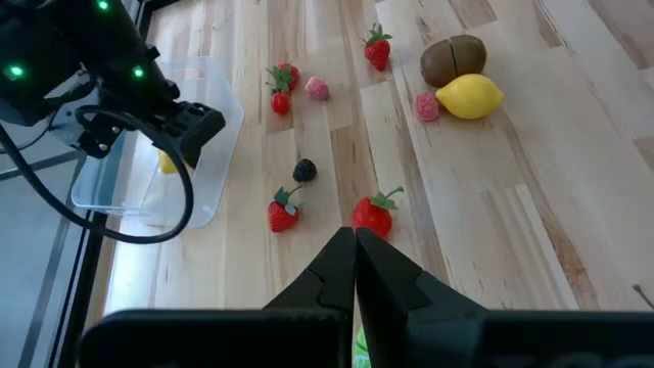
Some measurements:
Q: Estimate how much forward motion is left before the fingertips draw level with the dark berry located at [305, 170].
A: About 238mm.
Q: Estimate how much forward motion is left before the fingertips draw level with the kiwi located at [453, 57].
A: About 256mm.
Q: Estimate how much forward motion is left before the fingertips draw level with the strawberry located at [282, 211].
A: About 210mm.
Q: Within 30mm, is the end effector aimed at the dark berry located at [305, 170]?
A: No.
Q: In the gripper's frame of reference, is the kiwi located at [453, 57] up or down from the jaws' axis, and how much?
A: 65mm up.
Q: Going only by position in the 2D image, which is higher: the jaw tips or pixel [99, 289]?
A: The jaw tips.
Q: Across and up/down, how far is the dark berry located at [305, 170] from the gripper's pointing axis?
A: 37mm left; 47mm down.
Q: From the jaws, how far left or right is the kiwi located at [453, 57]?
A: 112mm right.
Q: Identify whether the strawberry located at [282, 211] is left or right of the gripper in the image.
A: Left.
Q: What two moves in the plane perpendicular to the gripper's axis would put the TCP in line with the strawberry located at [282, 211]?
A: 59mm left; 82mm down.
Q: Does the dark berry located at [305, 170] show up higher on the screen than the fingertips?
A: Yes.
